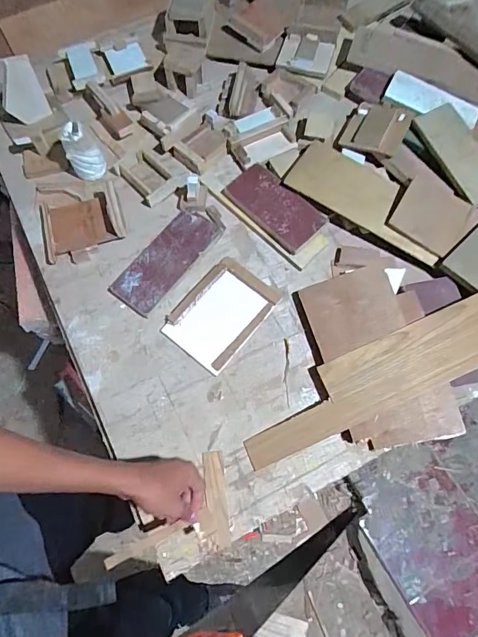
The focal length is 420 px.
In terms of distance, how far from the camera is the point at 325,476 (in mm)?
661

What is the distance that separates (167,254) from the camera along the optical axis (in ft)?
2.57

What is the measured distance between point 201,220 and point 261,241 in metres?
0.13

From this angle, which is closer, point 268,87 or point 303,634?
point 268,87

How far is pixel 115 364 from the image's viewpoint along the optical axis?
0.73 meters

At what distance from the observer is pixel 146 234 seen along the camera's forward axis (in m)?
0.82

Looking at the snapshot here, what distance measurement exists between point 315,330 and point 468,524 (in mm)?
873

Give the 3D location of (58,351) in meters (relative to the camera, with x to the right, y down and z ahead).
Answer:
(-0.652, 0.119, 1.500)

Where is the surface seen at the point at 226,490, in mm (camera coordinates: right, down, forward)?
(-19, 270, 657)

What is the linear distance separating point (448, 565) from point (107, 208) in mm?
1239

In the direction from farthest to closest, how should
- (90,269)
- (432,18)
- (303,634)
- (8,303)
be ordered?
1. (8,303)
2. (303,634)
3. (432,18)
4. (90,269)

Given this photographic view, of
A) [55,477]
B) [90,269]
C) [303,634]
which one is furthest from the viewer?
[303,634]

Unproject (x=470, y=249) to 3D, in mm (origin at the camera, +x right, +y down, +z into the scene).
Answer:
(410, -123, 745)

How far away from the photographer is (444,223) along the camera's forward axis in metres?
0.77

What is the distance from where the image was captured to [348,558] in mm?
1222

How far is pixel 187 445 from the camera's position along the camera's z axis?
0.68 metres

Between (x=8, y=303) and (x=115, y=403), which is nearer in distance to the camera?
(x=115, y=403)

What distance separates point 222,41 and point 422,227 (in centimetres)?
62.3

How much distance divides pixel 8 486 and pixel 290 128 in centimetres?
80.1

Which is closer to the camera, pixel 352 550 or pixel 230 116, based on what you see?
pixel 230 116

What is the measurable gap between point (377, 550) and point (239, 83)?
48.20 inches

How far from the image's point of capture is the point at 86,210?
809 mm

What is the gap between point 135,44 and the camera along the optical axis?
0.96 meters
